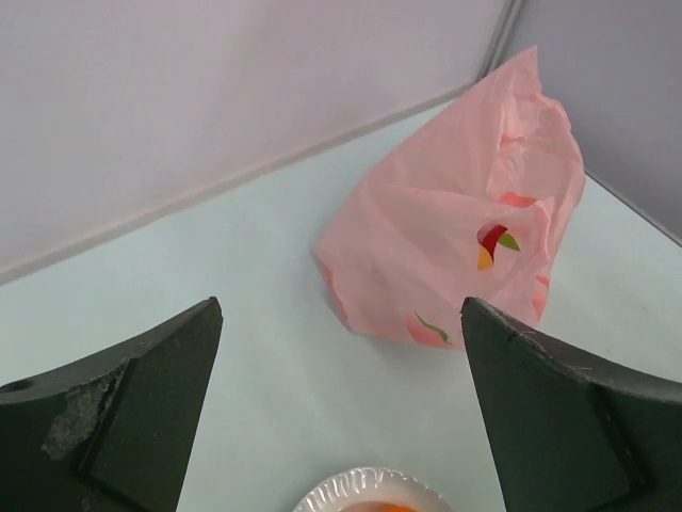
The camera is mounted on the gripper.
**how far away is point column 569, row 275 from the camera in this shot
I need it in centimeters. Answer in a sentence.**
Point column 569, row 275 appears at a camera distance of 63.8 cm.

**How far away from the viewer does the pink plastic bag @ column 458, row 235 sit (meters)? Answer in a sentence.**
From the viewpoint of this photo, the pink plastic bag @ column 458, row 235 is 0.388 m away.

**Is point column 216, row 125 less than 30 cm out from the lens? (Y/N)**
N.

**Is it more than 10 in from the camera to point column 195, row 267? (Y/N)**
Y.

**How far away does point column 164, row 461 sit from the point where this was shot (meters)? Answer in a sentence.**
The camera sees point column 164, row 461 at a depth of 0.104 m.

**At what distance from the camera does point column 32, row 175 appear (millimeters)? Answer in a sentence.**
From the lens, point column 32, row 175 is about 508 mm away.

